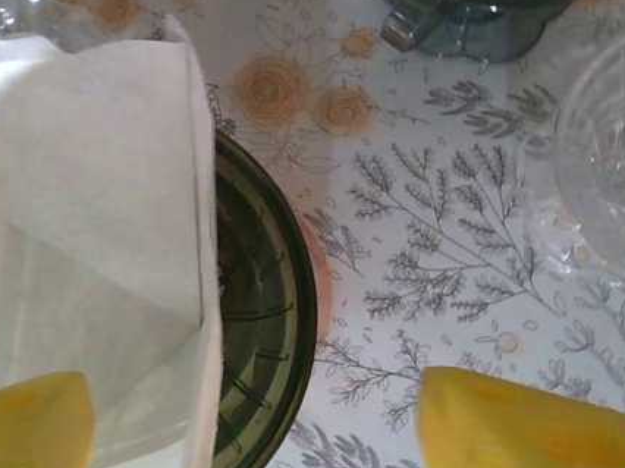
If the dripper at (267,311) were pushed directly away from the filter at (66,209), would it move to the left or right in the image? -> right
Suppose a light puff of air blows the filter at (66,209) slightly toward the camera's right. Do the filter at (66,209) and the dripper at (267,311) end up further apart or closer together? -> closer together
